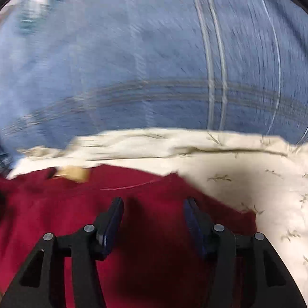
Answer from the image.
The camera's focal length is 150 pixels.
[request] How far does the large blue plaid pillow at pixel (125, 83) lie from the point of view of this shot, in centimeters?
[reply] Somewhere near 13.7 centimeters.
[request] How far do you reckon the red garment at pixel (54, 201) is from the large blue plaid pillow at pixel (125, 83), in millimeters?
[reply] 147 millimeters
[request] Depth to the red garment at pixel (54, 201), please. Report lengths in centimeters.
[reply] It's about 12.4 centimeters away.
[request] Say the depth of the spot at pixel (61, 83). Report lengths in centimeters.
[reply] Looks like 14.4 centimeters.
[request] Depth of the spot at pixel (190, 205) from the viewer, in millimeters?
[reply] Depth: 96 millimeters.
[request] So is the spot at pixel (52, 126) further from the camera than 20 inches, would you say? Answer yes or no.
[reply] No
